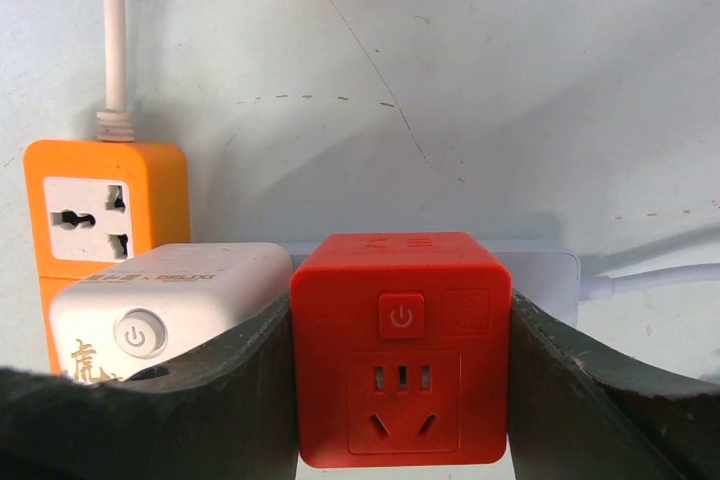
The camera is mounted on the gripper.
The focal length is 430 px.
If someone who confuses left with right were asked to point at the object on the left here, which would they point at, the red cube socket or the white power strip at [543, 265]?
The white power strip.

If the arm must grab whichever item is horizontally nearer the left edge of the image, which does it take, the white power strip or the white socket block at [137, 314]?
The white socket block.

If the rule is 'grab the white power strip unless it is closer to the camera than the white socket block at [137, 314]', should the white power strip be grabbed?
Yes.

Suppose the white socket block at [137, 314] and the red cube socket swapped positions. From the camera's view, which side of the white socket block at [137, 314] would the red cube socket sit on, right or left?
Left.

